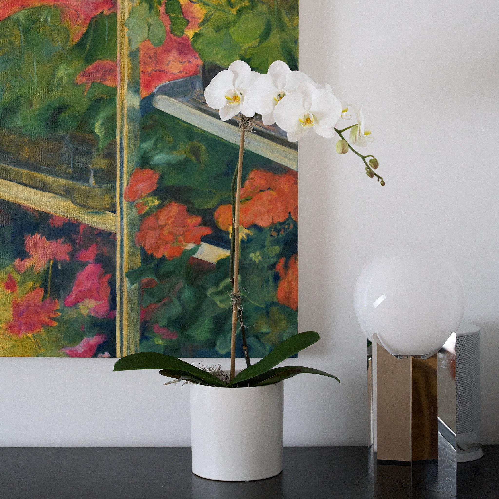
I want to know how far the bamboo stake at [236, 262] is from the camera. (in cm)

Roughly 110.0 cm.

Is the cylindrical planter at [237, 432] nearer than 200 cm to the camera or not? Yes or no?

Yes.

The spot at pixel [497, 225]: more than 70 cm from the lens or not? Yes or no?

Yes.

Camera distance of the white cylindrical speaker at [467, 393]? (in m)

It's roughly 1.184 m from the lens.

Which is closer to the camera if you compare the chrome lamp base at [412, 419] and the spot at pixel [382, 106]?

the chrome lamp base at [412, 419]

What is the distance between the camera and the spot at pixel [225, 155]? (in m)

The spot at pixel [225, 155] sits about 1.281 m away.

